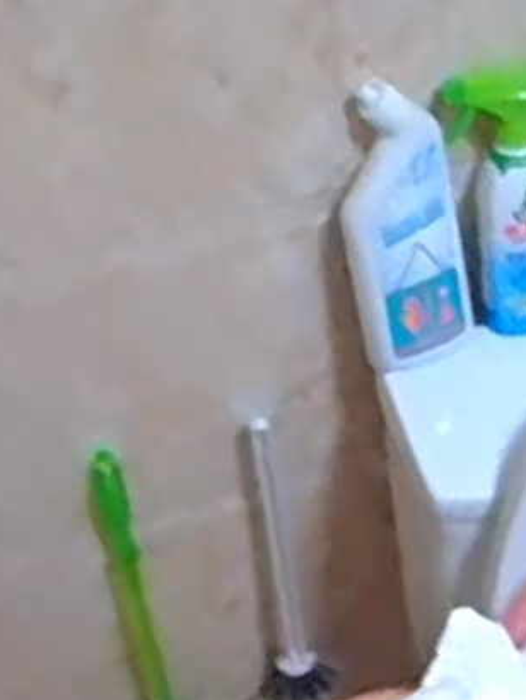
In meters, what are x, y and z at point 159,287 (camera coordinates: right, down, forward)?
(-0.076, -0.047, 0.968)

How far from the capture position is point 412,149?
2.996 feet

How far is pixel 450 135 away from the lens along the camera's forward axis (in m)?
0.92

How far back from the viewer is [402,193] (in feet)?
3.04

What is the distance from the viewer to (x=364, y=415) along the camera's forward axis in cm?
107.8

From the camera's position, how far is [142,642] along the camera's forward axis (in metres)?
1.18

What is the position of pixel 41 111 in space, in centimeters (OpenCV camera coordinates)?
(-14.5, -15.8, 85.1)

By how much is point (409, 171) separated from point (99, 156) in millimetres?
221

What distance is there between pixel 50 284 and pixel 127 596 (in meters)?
0.34

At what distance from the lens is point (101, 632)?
1.16m

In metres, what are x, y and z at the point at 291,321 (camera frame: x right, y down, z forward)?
(0.023, -0.023, 1.014)

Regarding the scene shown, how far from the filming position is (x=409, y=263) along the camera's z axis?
3.094ft

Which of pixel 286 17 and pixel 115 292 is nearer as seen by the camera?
pixel 286 17

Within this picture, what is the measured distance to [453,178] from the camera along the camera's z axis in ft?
3.07

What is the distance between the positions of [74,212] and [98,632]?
1.399 ft

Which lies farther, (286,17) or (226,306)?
(226,306)

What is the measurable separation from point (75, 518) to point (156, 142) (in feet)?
1.17

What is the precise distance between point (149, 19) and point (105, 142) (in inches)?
3.69

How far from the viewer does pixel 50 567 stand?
1.12 m

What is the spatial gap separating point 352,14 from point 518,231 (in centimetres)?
20.8
